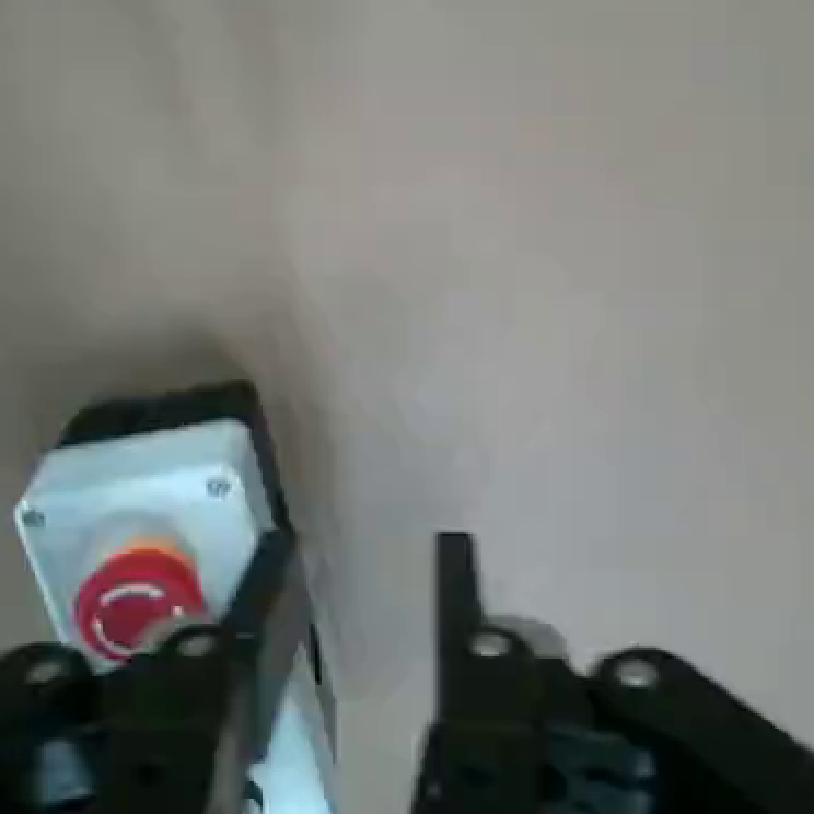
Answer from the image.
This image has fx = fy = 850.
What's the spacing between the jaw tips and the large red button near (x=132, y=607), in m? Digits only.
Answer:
0.121
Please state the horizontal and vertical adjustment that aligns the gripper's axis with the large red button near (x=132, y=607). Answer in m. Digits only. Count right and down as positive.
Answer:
-0.075, 0.048
